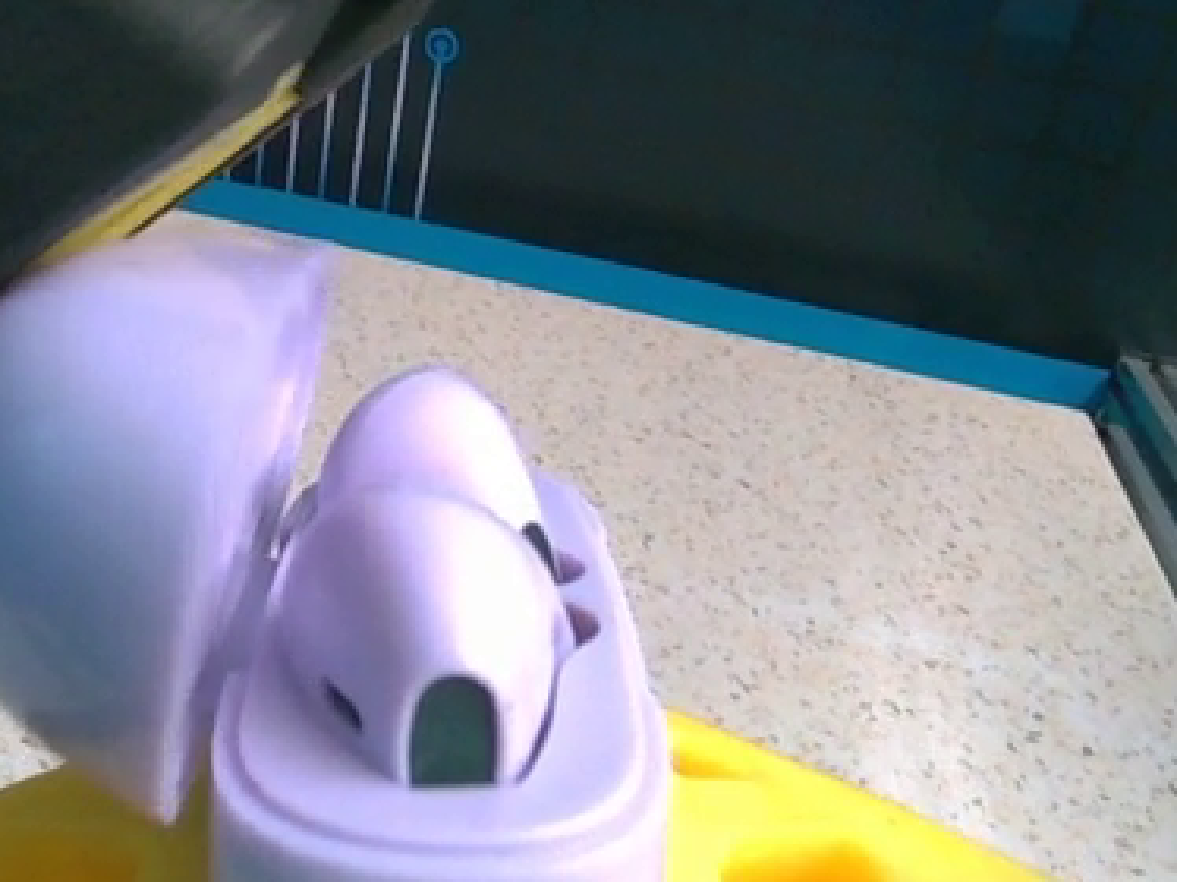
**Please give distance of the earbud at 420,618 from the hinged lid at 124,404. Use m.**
0.017

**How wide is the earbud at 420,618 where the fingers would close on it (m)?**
0.014

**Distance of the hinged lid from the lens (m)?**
0.056

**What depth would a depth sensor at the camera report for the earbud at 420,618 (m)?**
0.056

